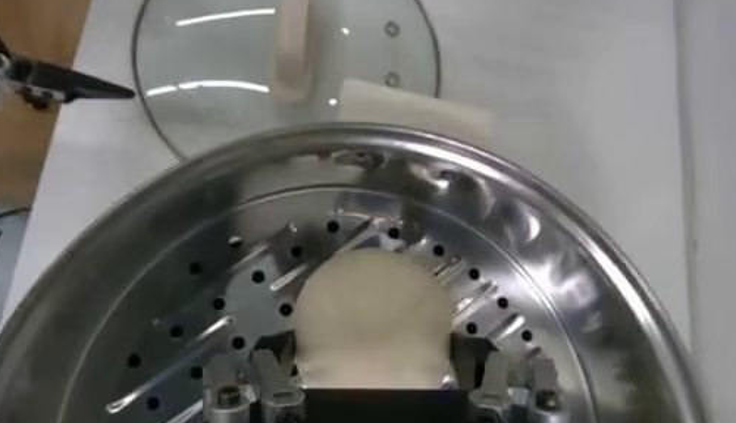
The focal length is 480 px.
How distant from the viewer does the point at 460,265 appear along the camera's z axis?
0.273m

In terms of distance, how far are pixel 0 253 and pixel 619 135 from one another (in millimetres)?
1000

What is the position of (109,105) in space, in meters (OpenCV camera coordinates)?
(-0.229, -0.094, 0.419)

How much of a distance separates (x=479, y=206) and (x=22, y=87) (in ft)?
0.847

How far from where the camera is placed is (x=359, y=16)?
475 mm

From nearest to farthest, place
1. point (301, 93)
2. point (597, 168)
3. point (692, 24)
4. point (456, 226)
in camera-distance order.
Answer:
point (456, 226) < point (301, 93) < point (597, 168) < point (692, 24)

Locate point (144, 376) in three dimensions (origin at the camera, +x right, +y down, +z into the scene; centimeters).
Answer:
(-11.2, 8.3, 23.3)

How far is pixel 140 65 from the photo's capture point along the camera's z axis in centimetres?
42.8

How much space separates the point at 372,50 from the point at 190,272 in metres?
0.303

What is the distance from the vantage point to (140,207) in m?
0.204

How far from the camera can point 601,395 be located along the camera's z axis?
23.7cm

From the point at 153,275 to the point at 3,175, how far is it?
112.5 centimetres

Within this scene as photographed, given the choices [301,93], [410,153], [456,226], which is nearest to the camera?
[410,153]

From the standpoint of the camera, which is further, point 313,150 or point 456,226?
point 456,226

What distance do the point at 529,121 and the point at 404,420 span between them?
395mm

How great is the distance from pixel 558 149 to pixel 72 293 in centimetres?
43.4

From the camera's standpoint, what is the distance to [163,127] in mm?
417

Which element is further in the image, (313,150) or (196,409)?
(196,409)

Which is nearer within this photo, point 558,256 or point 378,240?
point 558,256

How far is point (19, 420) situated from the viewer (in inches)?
7.04

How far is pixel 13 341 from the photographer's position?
16.5 cm

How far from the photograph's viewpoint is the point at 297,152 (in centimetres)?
21.1

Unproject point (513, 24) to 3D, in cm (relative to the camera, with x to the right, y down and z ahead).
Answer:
(14.9, -19.3, 50.8)
